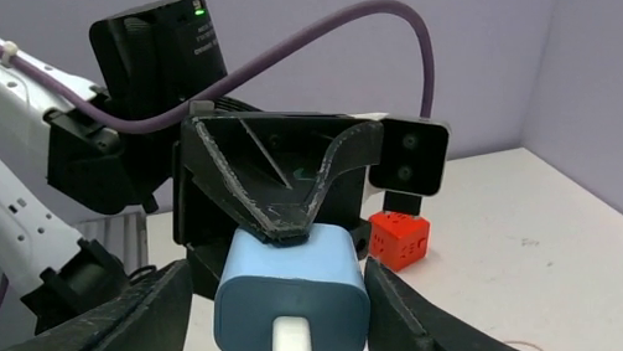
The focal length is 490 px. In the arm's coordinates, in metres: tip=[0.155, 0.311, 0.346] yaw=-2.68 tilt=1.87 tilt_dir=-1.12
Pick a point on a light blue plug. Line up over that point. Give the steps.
Light blue plug: pixel (311, 279)
Spot straight below the gripper: (275, 272)
Gap right in the picture ≈ 0.011 m
Gap up in the picture ≈ -0.016 m
Picture right, in the arm's axes = (cos(yaw), sin(yaw)) = (cos(-2.68), sin(-2.68)) = (-0.895, -0.445)
Picture up, in the arm's axes = (-sin(yaw), cos(yaw)) = (0.445, -0.895)
Move = gap right × picture right + gap up × picture up = 0.011 × (-0.895, -0.445) + (-0.016) × (0.445, -0.895) = (-0.017, 0.009) m
Target = tip + move = (0.155, 0.311) + (-0.017, 0.009) = (0.138, 0.320) m
Length of the move = √((-0.017)² + 0.009²) = 0.019 m
Lined up before the move (within 0.02 m)? 0.019 < 0.02, so yes
